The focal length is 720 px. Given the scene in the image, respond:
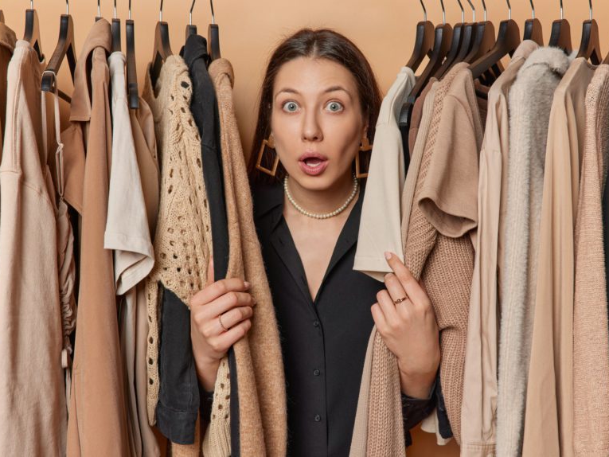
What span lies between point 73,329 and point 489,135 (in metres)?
0.80

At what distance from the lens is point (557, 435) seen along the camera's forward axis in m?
1.11

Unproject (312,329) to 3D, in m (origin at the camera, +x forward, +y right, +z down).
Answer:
(1.48, 0.02, 0.21)

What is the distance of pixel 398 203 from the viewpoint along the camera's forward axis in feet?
4.14

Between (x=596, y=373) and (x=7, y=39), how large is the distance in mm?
1123

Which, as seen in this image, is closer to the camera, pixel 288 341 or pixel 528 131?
pixel 528 131

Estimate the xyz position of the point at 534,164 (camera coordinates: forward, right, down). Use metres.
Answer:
(1.19, 0.38, -0.11)

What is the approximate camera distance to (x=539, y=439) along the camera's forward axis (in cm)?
110

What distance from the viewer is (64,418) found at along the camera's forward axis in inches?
49.7

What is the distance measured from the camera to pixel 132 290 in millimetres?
1285

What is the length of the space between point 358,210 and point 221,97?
397mm

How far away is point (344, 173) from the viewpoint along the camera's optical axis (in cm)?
146

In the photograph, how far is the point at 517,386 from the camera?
115cm

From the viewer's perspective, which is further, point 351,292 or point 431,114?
point 351,292

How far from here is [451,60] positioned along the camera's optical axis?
1.44m

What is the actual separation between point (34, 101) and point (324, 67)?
1.81 feet

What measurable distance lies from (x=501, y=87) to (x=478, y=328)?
402 mm

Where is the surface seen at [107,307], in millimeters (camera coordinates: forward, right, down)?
(1214, -334, 134)

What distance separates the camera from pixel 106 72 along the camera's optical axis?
1.27 meters

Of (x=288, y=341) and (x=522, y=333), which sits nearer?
(x=522, y=333)

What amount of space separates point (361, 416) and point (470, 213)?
0.41 metres
